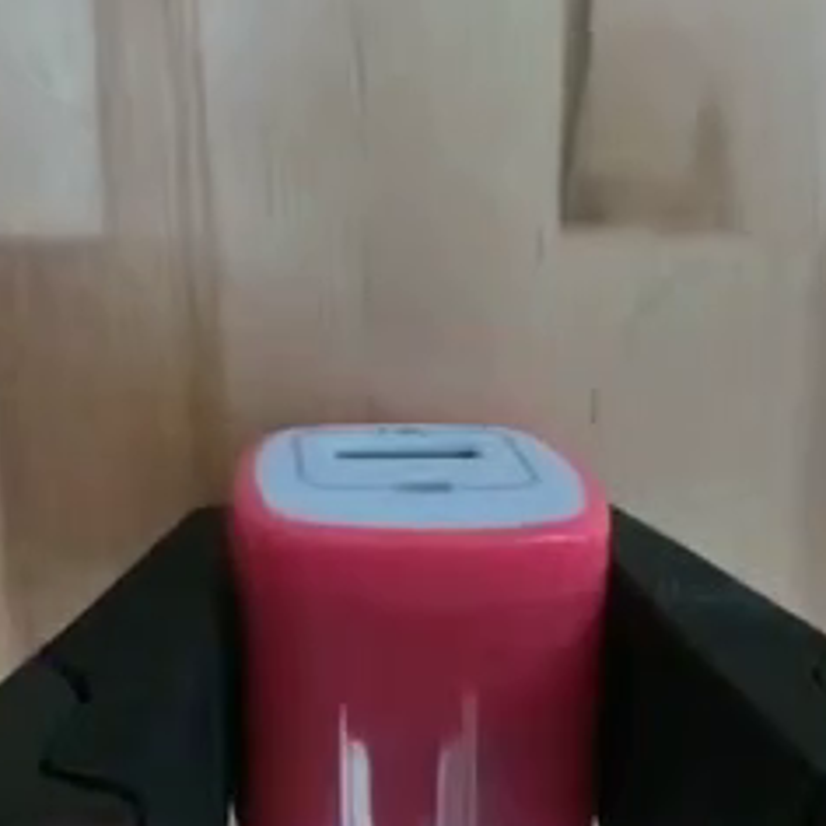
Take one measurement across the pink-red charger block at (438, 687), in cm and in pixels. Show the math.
Physical size ≈ 2.8 cm
Opposite edges: (243, 687), (596, 687)
Size in the image = 596 - 243 = 353 px
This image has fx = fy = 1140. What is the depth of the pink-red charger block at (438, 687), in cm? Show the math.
Distance = focal length × physical size / size in the image = 1140 × 2.8 / 353 = 9.0 cm
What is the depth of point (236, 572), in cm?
9.1
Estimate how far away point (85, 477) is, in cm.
12.4
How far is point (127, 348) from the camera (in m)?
0.121
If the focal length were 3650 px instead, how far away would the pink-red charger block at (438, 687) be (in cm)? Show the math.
Distance = focal length × physical size / size in the image = 3650 × 2.8 / 353 = 29.0 cm
